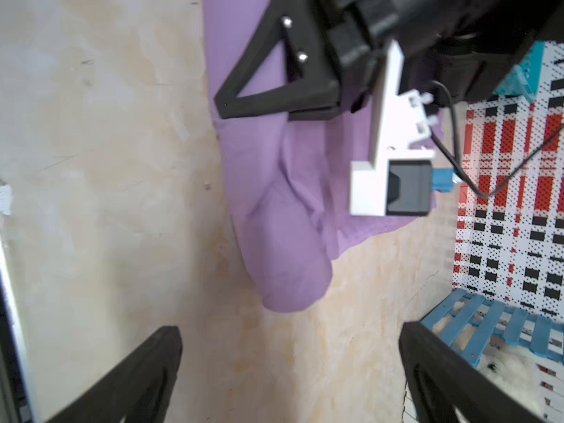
Prompt: What depth would a depth sensor at the camera report for the surface at x=401, y=402? (Unit: centimetres) Roughly is fine. Spell it out.
Response: forty-seven centimetres

Prompt: From where this photo was taken, how far away is the surface at x=486, y=289? (Unit: centimetres) Roughly is fine. Spell it out.
Response: fifty-eight centimetres

Prompt: The surface at x=195, y=47 closer than the surface at x=388, y=89?
Response: nope

Prompt: Compute the depth difference, the surface at x=480, y=371 minus the surface at x=257, y=241. (Unit: centimetres) Roughly is fine. Spell it out.
Response: twenty-two centimetres

Prompt: What distance separates the surface at x=395, y=204 from the camera? (Unit: centimetres) Roughly is fine. Spell it out.
Response: fourteen centimetres

